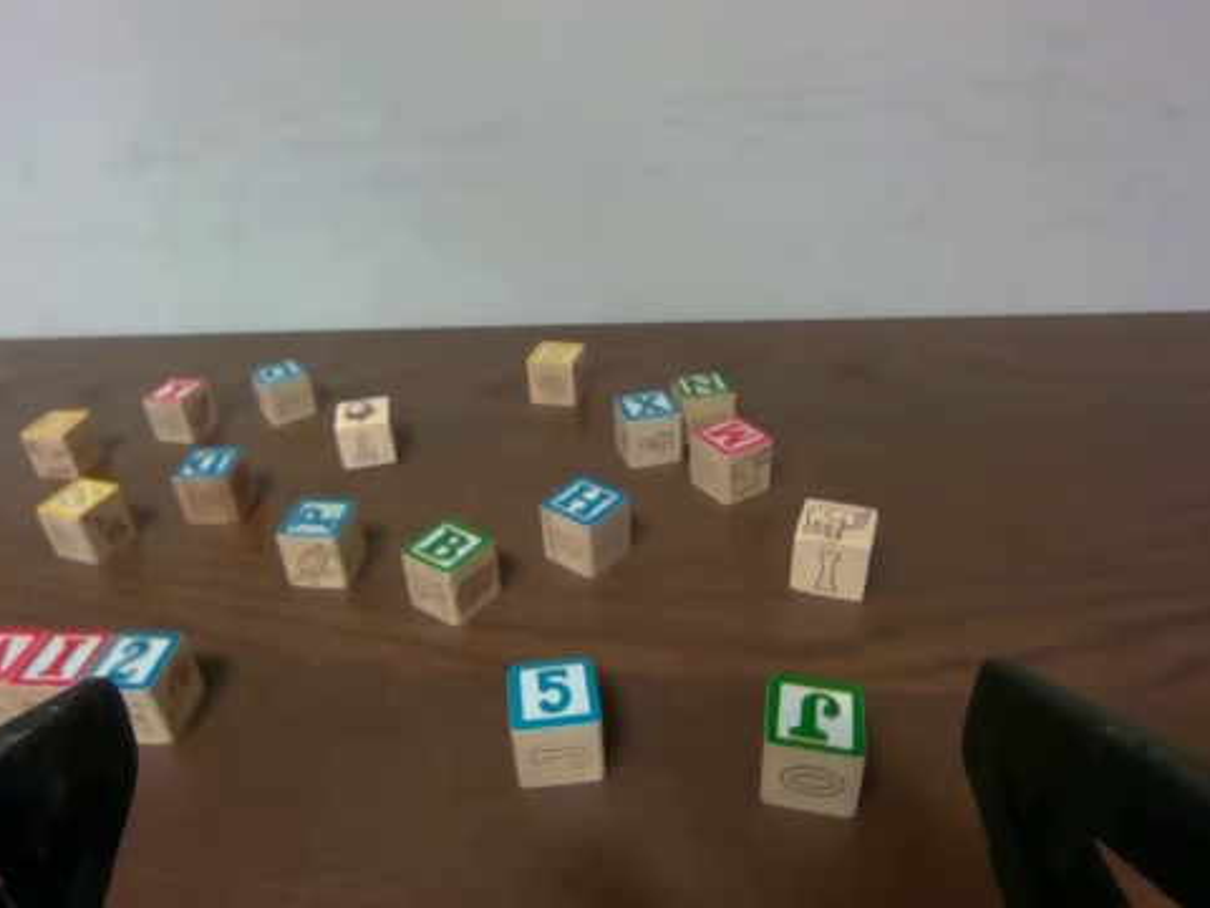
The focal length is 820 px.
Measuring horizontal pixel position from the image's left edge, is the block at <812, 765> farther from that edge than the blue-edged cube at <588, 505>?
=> yes
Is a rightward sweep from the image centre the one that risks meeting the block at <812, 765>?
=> yes
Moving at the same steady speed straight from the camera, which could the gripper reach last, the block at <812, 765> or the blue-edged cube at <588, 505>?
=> the blue-edged cube
